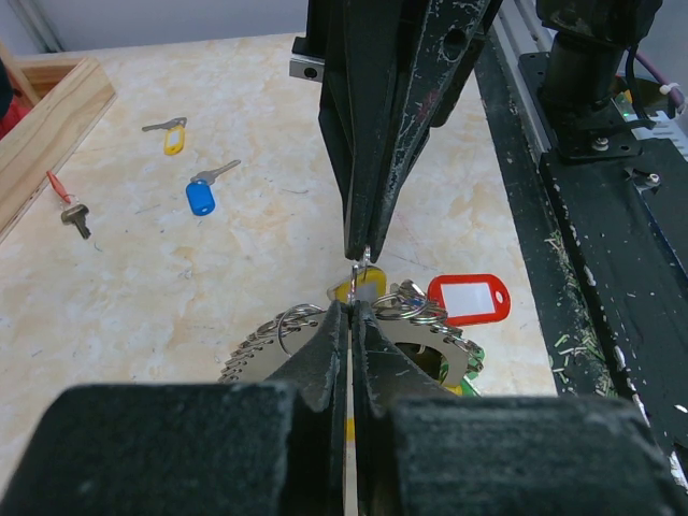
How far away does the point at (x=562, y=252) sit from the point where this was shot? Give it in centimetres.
Roughly 33.6 centimetres from the viewpoint.
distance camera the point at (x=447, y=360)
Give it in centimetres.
That's 17.0 centimetres.
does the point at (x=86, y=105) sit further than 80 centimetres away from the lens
nope
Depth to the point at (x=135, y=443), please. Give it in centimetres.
3.1 centimetres, roughly.
